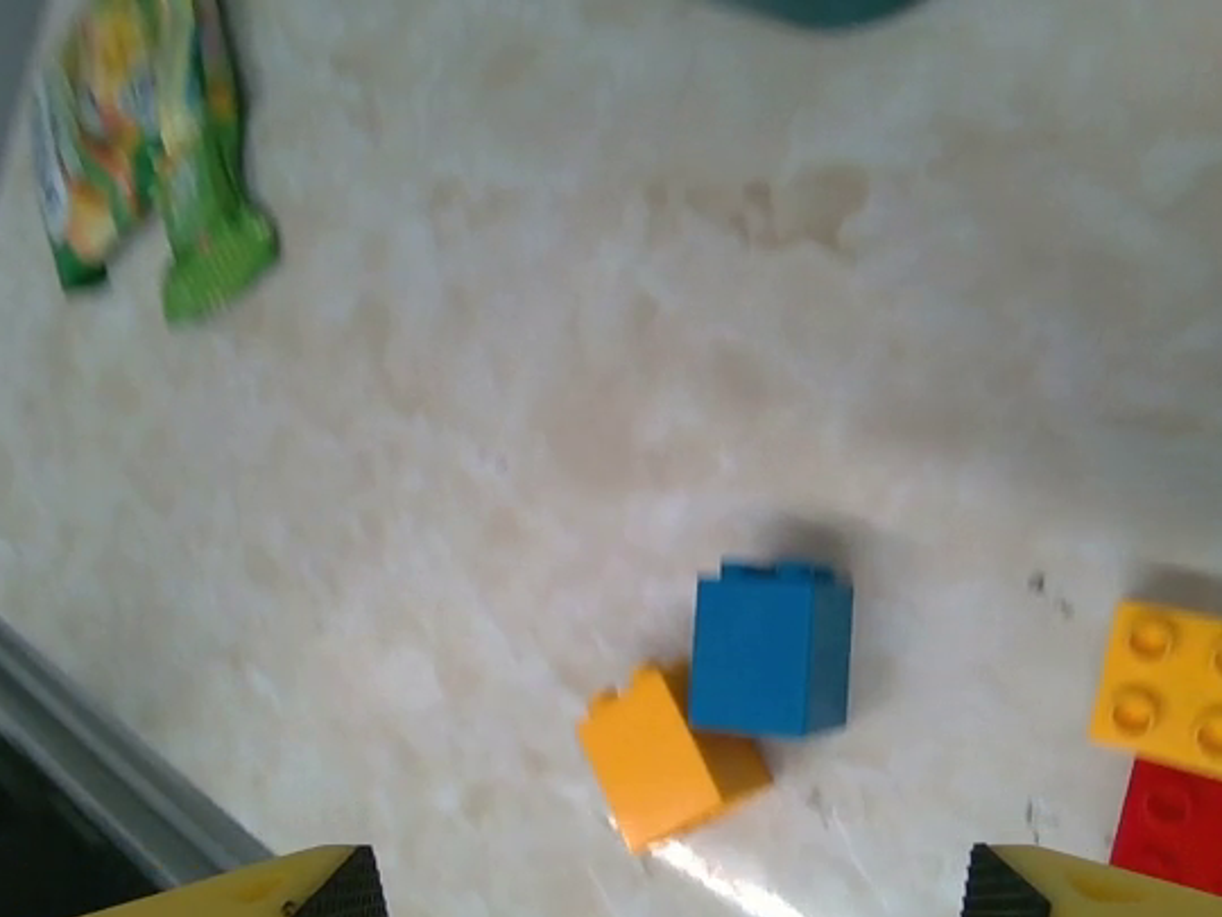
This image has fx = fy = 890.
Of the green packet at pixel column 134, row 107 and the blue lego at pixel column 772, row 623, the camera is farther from the green packet.
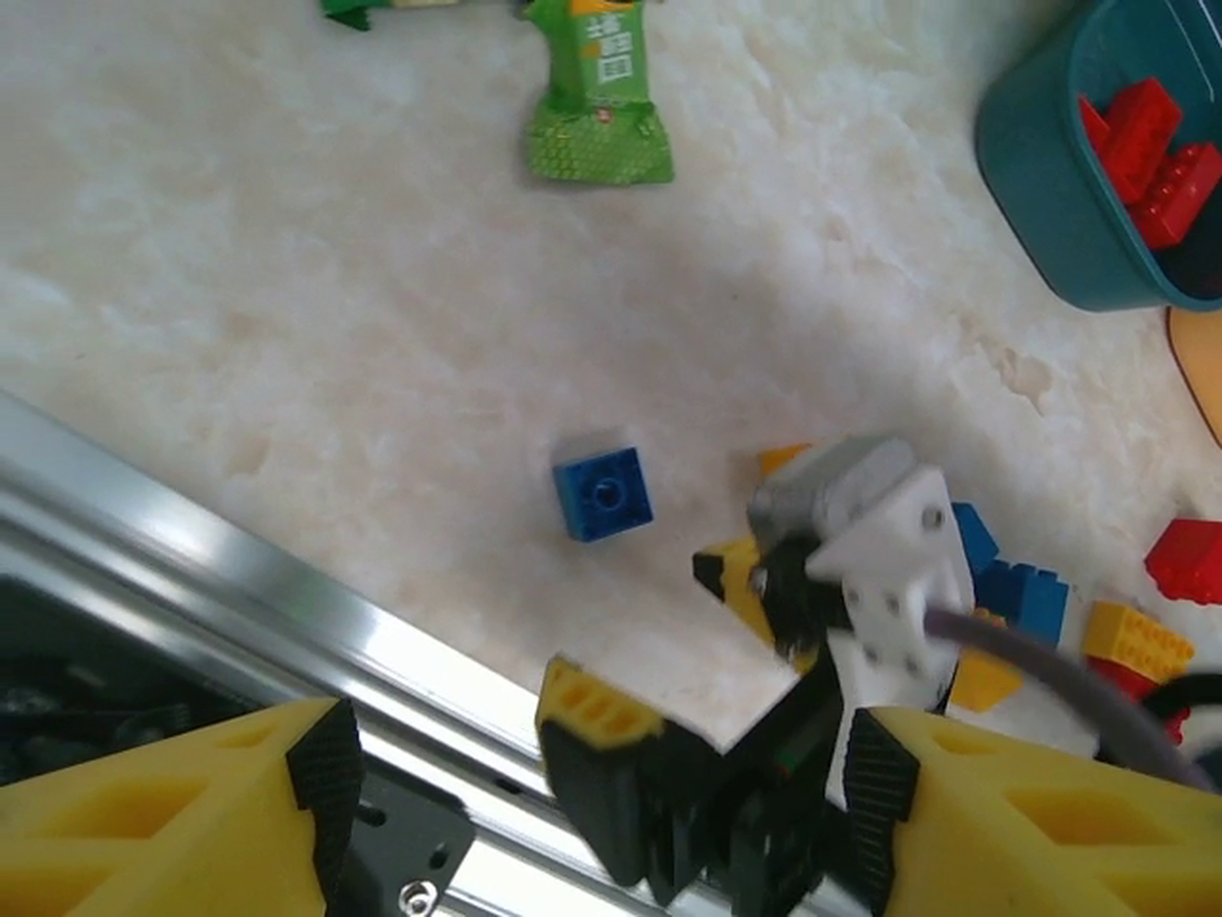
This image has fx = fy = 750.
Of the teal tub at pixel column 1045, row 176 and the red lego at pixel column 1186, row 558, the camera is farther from the red lego.
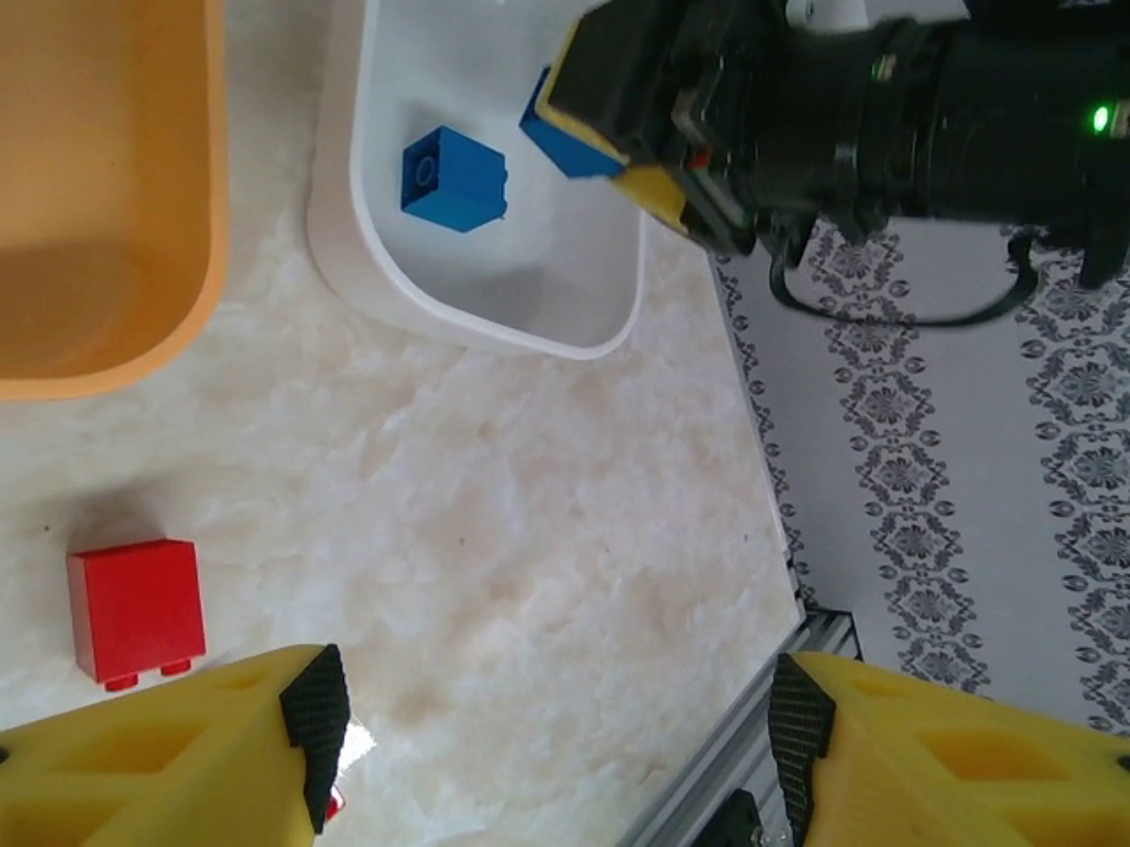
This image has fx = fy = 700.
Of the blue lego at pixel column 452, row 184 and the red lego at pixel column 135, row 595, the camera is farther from the blue lego.
